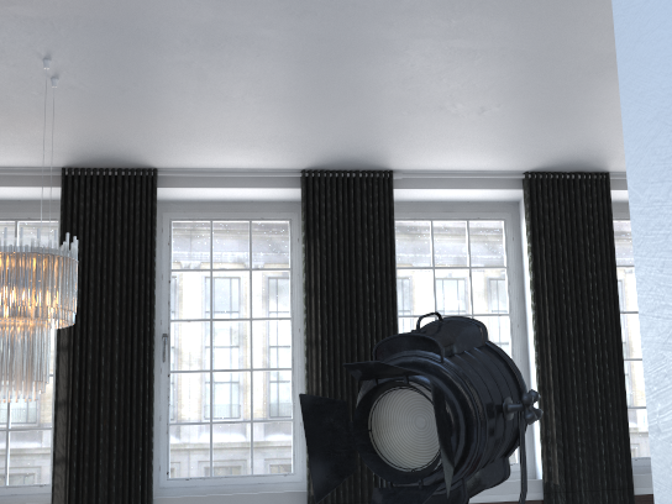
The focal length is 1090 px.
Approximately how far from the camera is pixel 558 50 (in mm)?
5388

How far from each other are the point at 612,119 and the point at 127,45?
2878mm

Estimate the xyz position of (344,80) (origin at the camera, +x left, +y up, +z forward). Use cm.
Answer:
(-4, 90, 578)

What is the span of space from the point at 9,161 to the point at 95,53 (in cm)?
195

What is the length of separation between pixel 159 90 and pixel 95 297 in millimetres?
1765

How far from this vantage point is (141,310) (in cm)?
710

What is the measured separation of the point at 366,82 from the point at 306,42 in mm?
609

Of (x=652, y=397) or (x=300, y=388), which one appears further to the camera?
(x=300, y=388)

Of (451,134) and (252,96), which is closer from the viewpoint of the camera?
(252,96)

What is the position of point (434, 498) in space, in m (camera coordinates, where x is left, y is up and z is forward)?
(-0.20, -0.49, 2.20)

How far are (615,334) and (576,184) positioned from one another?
1075 millimetres

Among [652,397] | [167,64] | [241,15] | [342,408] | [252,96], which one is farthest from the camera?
[252,96]

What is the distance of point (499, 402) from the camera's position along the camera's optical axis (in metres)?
2.20

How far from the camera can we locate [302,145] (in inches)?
270

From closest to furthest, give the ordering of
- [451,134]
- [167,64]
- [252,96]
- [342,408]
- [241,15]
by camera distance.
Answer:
[342,408] → [241,15] → [167,64] → [252,96] → [451,134]

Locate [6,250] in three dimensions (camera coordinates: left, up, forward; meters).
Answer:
(1.50, 0.01, 5.21)

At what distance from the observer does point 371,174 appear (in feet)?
24.3

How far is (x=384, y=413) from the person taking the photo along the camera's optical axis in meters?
2.24

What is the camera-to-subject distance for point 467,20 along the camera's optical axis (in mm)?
5034

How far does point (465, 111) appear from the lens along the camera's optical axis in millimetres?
6283

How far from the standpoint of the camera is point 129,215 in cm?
725

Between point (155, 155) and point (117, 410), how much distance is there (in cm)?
161

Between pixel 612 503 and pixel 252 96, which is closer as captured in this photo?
pixel 252 96
